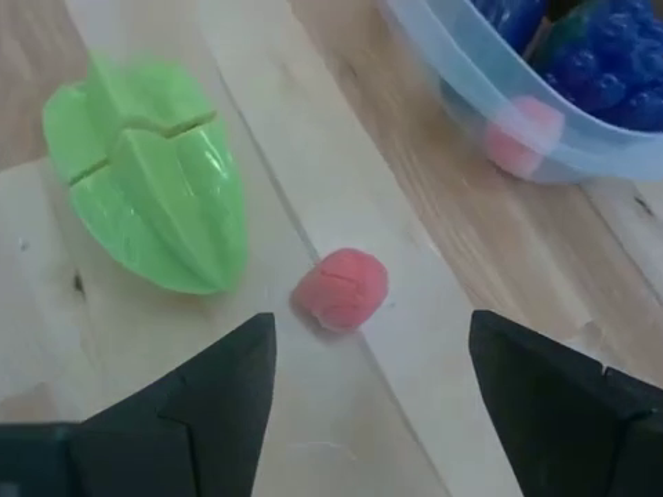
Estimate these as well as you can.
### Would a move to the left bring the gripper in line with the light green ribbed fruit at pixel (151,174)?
Yes.

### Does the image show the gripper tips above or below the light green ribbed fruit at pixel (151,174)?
In the image, the gripper tips are below the light green ribbed fruit at pixel (151,174).

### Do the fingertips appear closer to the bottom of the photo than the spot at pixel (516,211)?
Yes.

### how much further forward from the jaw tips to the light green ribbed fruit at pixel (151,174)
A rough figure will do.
Roughly 3 cm ahead of the tips.

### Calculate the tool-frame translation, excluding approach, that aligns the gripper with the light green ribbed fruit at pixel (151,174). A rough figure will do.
Go 6 cm left and 3 cm up.

